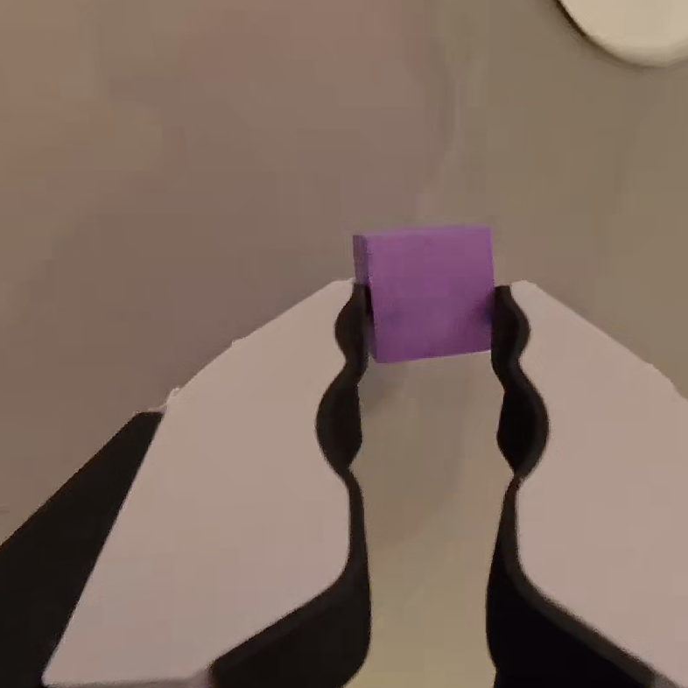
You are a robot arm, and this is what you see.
The 3D distance between the purple cube at 426,295 and point 360,290 comes to 0.6 in.
Along the camera's viewing axis, the purple cube at 426,295 is 5.3 in out.
From point 588,147 to point 501,27 it is 1.7 in.
Comparing how far point 360,290 and point 588,147 are from the camera, the farther is point 588,147.
In camera coordinates, point 501,27 has a depth of 7.9 in.
